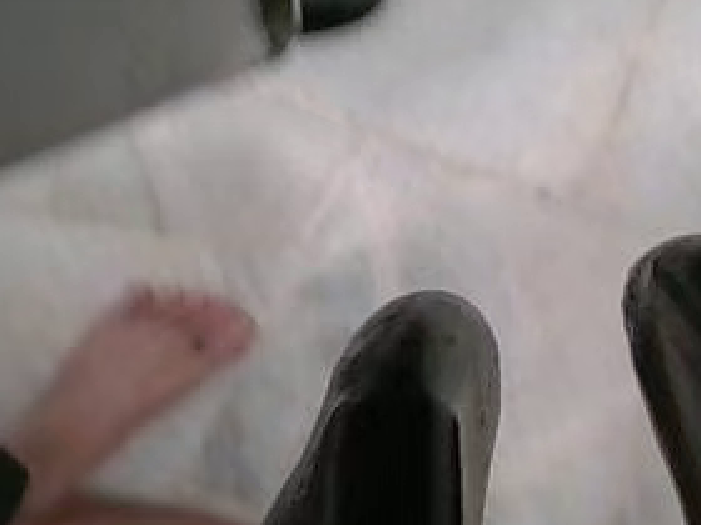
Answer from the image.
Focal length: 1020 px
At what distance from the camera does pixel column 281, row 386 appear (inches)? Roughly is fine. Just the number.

30

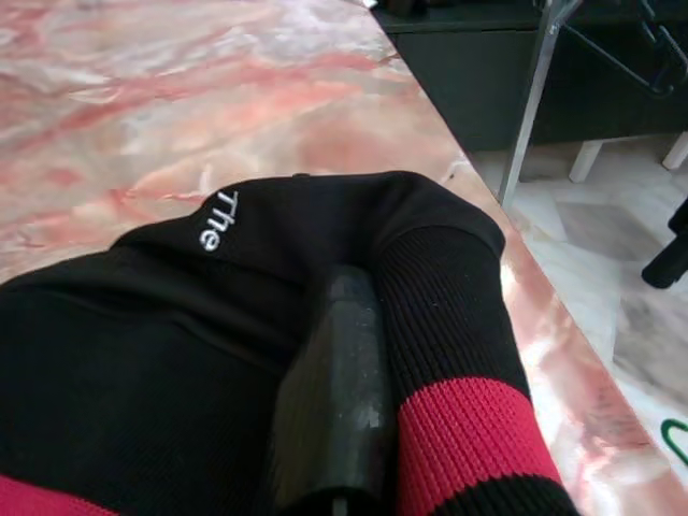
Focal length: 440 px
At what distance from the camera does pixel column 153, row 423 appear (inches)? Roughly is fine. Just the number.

5

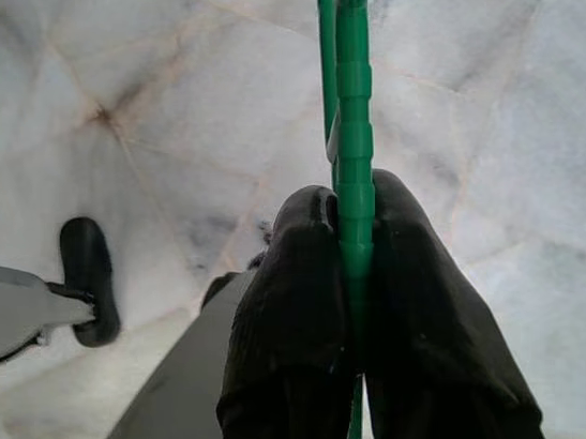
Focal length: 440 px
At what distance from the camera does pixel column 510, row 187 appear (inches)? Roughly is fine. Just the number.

26

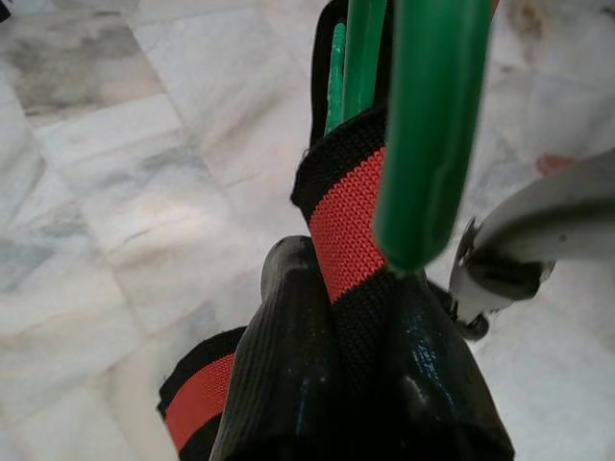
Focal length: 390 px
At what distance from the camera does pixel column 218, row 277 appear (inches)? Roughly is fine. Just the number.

31

